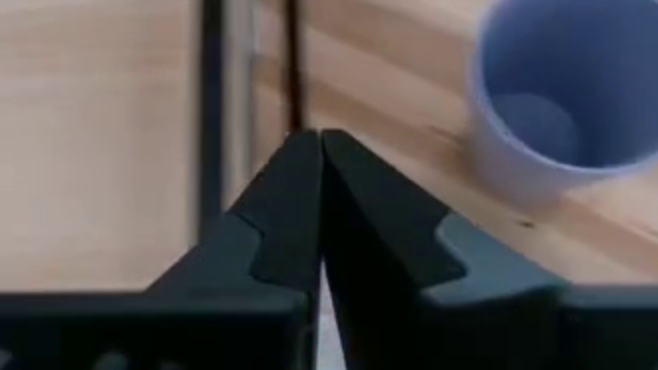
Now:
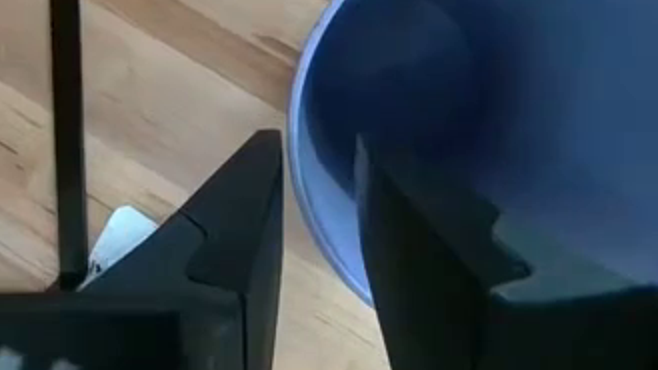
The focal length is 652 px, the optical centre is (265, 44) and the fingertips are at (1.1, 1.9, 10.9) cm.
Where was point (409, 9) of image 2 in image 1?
[529, 101]
